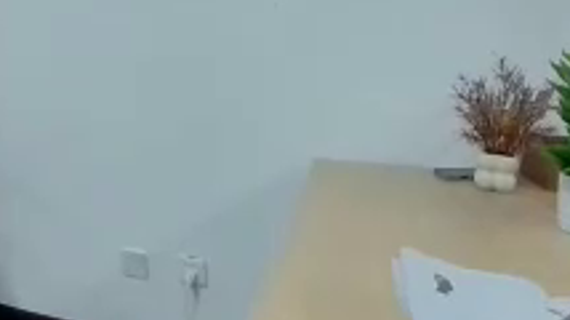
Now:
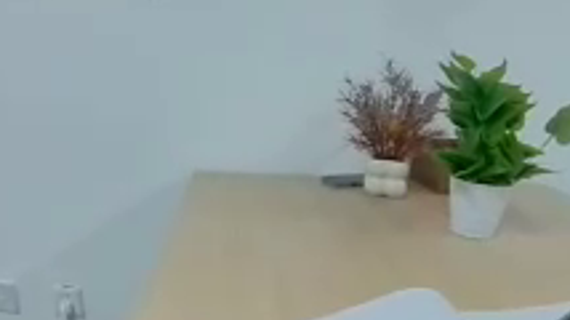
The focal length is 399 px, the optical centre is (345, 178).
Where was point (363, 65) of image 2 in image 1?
[476, 63]
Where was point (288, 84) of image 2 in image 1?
[404, 80]
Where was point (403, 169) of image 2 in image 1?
[513, 164]
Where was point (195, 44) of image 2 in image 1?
[317, 43]
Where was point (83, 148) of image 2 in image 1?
[215, 136]
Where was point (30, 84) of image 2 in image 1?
[167, 79]
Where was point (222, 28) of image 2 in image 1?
[341, 27]
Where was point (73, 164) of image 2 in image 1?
[205, 150]
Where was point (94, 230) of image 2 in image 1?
[221, 210]
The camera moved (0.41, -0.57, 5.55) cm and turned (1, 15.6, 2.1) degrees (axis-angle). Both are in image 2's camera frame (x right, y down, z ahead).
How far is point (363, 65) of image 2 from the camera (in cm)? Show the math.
Same point in image 1: (476, 63)
Lens distortion: too large to triangulate
Depth by eye ~ 98.3 cm
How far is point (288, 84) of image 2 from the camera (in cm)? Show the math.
Same point in image 1: (404, 80)
Lens distortion: small
Corrected for the turn = (404, 80) rotated by (-1, -15.6, -2.1) degrees = (291, 87)
Parallax in x = 291 - 288 = 3 px, too small to triangulate
Depth by eye ~ 95.0 cm
